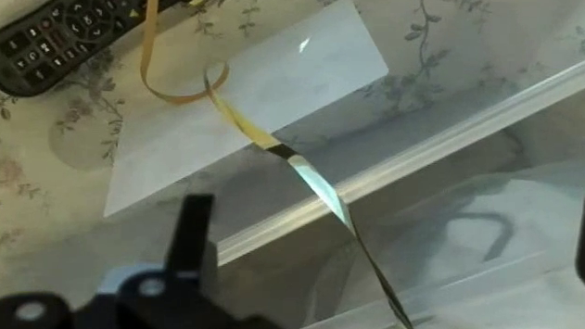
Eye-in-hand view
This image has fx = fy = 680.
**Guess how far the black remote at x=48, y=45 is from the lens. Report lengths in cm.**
46.7

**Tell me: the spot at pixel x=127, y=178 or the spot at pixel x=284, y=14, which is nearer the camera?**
spot at pixel x=127, y=178

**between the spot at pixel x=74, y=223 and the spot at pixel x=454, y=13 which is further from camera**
spot at pixel x=74, y=223

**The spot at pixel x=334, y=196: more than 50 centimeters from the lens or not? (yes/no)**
no

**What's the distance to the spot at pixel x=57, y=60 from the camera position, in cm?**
47.3

